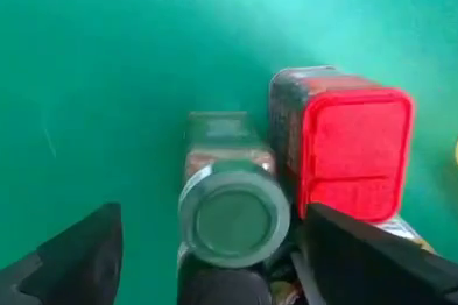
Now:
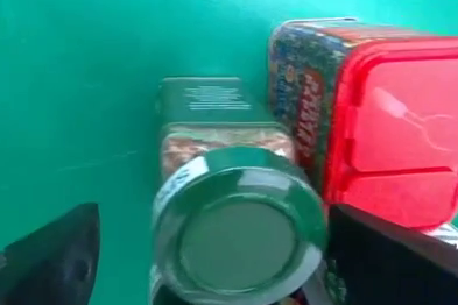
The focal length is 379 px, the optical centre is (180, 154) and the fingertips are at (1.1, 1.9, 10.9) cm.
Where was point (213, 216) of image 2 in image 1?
[215, 202]
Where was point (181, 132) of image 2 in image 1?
[198, 151]
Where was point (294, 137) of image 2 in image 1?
[278, 155]
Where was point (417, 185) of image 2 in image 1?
[365, 189]
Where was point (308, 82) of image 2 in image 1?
[292, 116]
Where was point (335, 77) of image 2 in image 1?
[301, 114]
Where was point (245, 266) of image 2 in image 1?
[237, 235]
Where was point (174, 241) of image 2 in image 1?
[191, 218]
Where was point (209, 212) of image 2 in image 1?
[212, 199]
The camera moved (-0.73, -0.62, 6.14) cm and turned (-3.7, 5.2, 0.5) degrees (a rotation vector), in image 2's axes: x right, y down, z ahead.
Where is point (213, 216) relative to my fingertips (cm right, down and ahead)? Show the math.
Same point in image 1: (215, 202)
Lens distortion: small
Without the rotation = (215, 202) rotated by (3.7, -5.2, -0.5) degrees = (181, 177)
Shift in y = 177 − 216 = -39 px
Pixels from centre = 177 − 154 = 23 px
Depth = (focal length × move down − pixels from centre × move ahead) / shift = (379 × (-0.62) − 23 × 6.14) / (-39) = (-234.98 − 141.22) / (-39) = -376.2 / (-39) = 9.6 cm
Right of the camera = (x − centre x) × depth / focal length = (213 − 180) × 9.6 / 379 = 0.8 cm
Down from the camera = (y − centre y) × depth / focal length = (216 − 154) × 9.6 / 379 = 1.6 cm
From the fingertips = (right, down, depth) − fingertips = (0.8, 1.6, 9.6) − (1.1, 1.9, 10.9) = (-0.3, -0.3, -1.3) cm
Would the fingertips close on that exact spot? yes
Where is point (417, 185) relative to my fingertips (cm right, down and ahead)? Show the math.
Same point in image 1: (365, 189)
Lens distortion: small
Without the rotation = (365, 189) rotated by (3.7, -5.2, -0.5) degrees = (324, 162)
Shift in x = 324 − 417 = -93 px
Pixels from centre = 324 − 180 = 144 px
Depth = (focal length × move right − pixels from centre × move ahead) / shift = (379 × (-0.73) − 144 × 6.14) / (-93) = (-276.67 − 884.16) / (-93) = -1160.83 / (-93) = 12.5 cm
Right of the camera = (x − centre x) × depth / focal length = (417 − 180) × 12.5 / 379 = 7.8 cm
Down from the camera = (y − centre y) × depth / focal length = (185 − 154) × 12.5 / 379 = 1.0 cm
From the fingertips = (right, down, depth) − fingertips = (7.8, 1.0, 12.5) − (1.1, 1.9, 10.9) = (6.7, -0.9, 1.6) cm
Would the fingertips close on that exact spot? no
